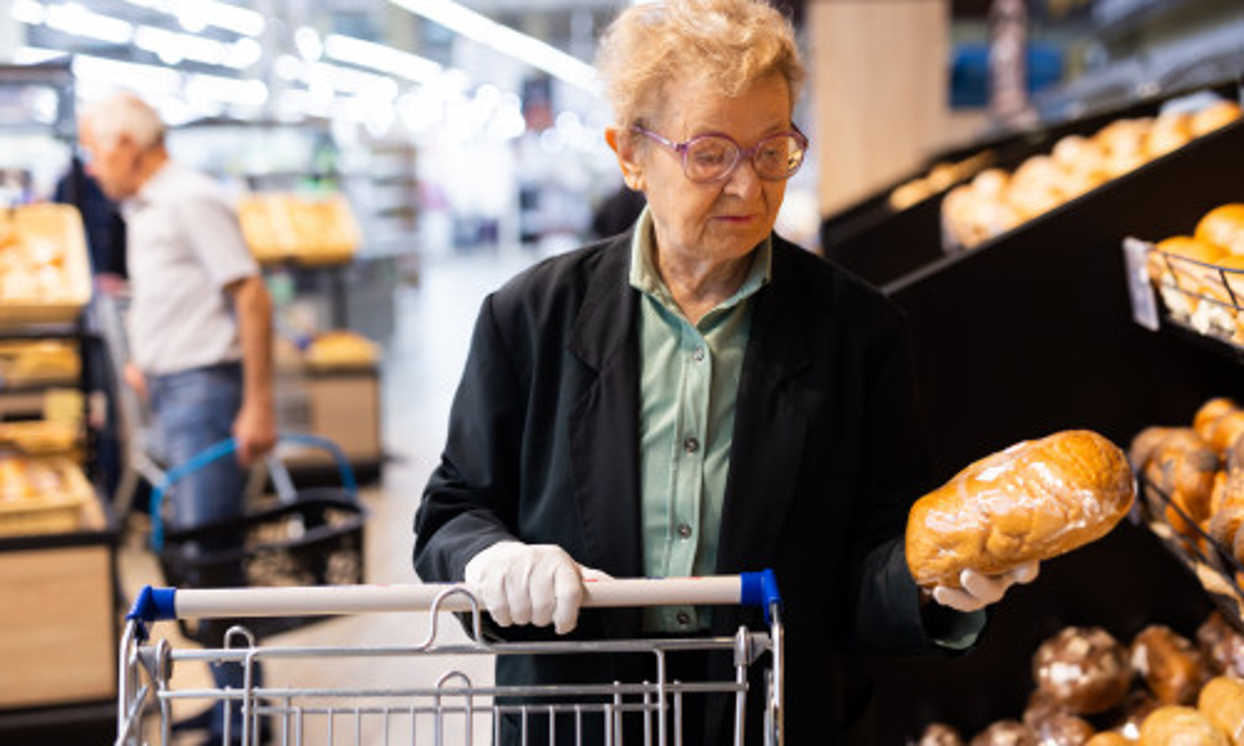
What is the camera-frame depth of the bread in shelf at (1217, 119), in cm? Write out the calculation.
Edge pixels: (1191, 128), (1239, 105)
True size across the line of sight ≈ 11.7 cm
Size in pixels = sqrt((1239 - 1191)^2 + (128 - 105)^2) = 53 px
Focal length ≈ 1440 px
Distance = focal length * true size / size in pixels = 1440 * 11.7 / 53 = 317.9 cm
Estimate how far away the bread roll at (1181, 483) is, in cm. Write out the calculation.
Edge pixels: (1132, 444), (1209, 514)
True size across the line of sight ≈ 15.5 cm
Size in pixels = sqrt((1209 - 1132)^2 + (514 - 444)^2) = 104 px
Distance = focal length * true size / size in pixels = 1440 * 15.5 / 104 = 214.6 cm
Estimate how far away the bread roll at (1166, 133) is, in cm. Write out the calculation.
Edge pixels: (1148, 136), (1192, 136)
True size across the line of sight ≈ 10.1 cm
Size in pixels = 1192 - 1148 = 44 px
Distance = focal length * true size / size in pixels = 1440 * 10.1 / 44 = 330.5 cm
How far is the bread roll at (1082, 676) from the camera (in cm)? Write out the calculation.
Edge pixels: (1032, 671), (1133, 671)
True size across the line of sight ≈ 16.7 cm
Size in pixels = 1133 - 1032 = 101 px
Distance = focal length * true size / size in pixels = 1440 * 16.7 / 101 = 238.1 cm
